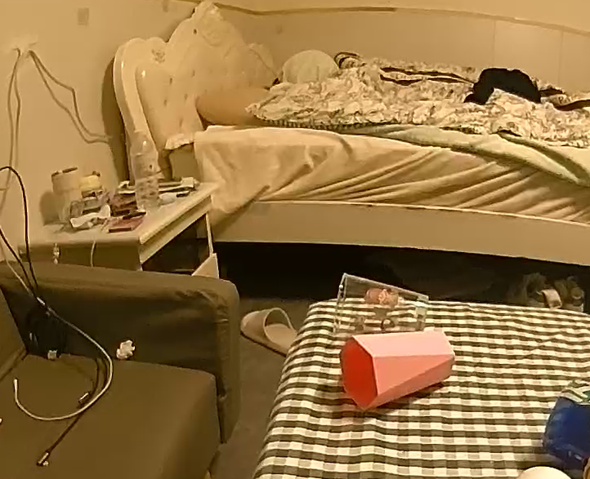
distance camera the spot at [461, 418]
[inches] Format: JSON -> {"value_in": 16.5}
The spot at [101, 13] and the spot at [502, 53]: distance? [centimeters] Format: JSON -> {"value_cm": 213.8}
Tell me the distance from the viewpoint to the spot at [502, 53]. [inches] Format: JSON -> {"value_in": 103.2}
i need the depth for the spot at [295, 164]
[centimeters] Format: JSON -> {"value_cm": 157.6}
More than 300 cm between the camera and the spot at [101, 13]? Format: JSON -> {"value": false}
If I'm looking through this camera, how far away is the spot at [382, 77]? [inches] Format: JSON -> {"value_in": 84.8}
